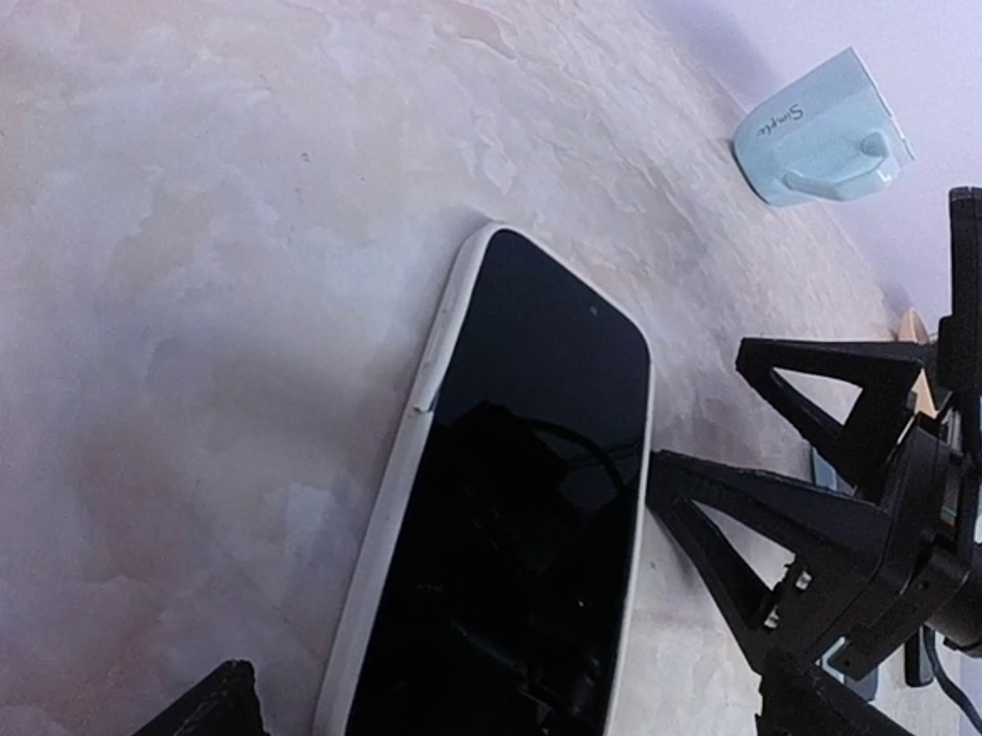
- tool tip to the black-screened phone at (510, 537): 4.8 centimetres
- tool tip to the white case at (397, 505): 4.7 centimetres
